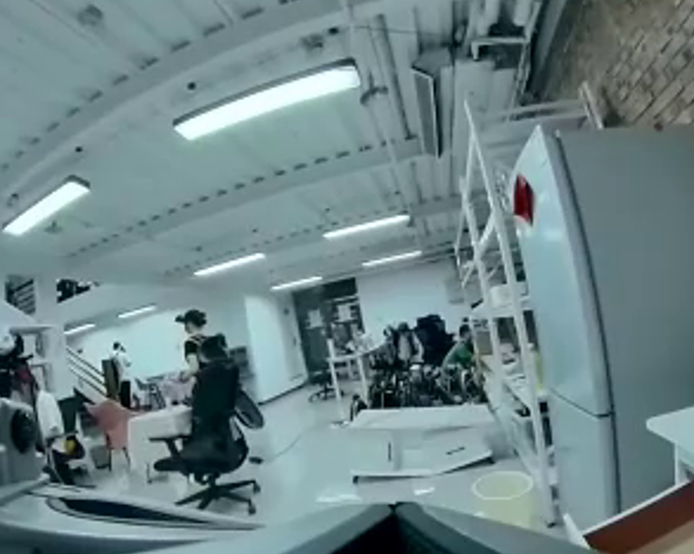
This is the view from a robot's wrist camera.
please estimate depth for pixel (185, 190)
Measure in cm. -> Somewhere near 379.8 centimetres.
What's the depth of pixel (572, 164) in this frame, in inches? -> Maybe 34.6 inches.
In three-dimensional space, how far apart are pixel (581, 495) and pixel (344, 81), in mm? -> Roughly 2356 millimetres in a straight line.
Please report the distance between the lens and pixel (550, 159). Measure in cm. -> Maybe 89.2 centimetres.
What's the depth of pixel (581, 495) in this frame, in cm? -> That's 91.2 centimetres.
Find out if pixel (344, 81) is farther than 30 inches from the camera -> yes
